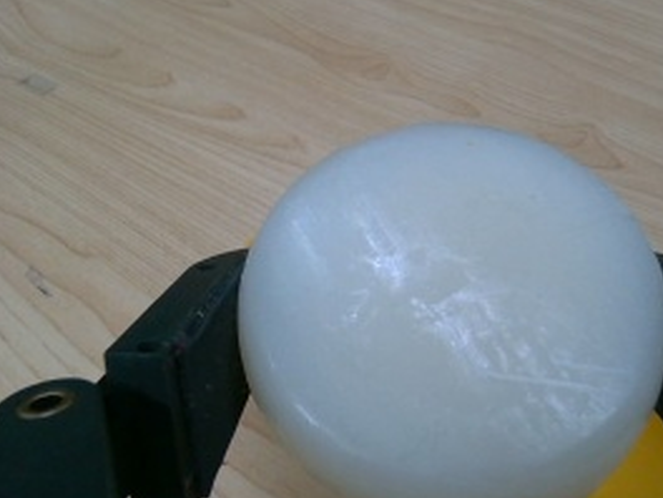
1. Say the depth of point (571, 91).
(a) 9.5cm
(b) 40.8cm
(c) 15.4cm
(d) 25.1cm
d
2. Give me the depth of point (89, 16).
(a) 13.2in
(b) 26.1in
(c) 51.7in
a
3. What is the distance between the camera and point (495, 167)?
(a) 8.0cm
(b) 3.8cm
a
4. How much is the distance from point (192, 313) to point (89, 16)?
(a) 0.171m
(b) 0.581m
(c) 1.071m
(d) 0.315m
d
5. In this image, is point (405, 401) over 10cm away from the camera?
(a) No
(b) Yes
a
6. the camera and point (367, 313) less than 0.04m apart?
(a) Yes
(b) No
b
